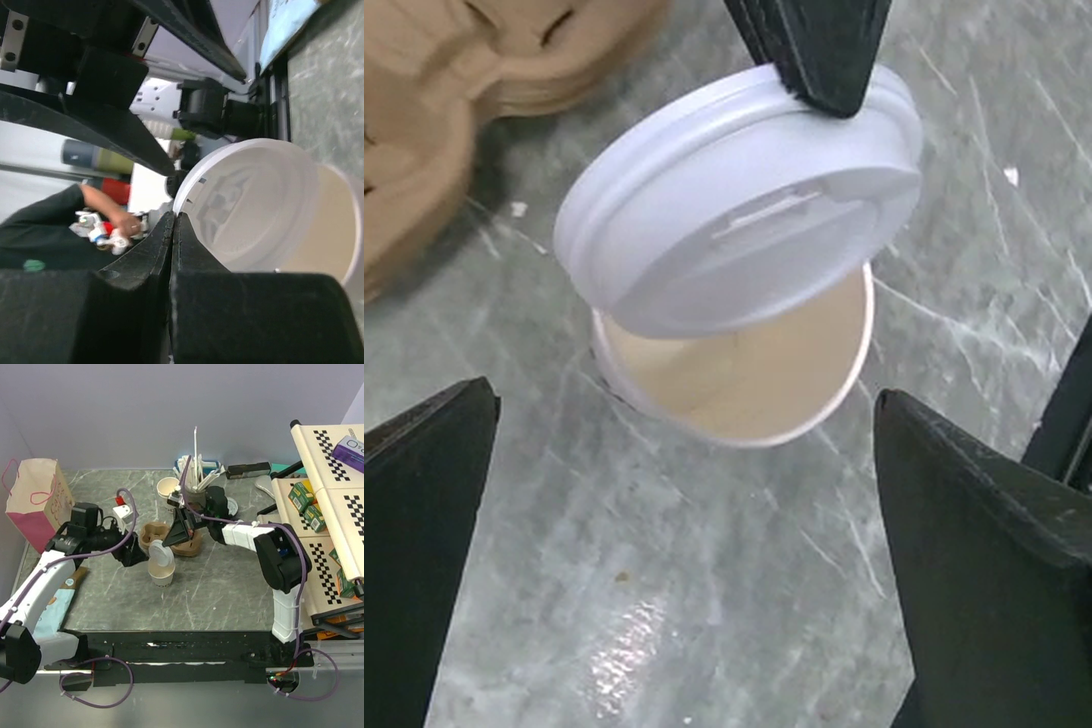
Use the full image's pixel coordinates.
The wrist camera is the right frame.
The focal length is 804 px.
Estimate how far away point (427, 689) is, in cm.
12.1
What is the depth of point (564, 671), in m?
0.310
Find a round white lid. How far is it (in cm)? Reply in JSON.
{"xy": [743, 203], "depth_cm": 14.9}
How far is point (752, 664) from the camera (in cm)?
33.0
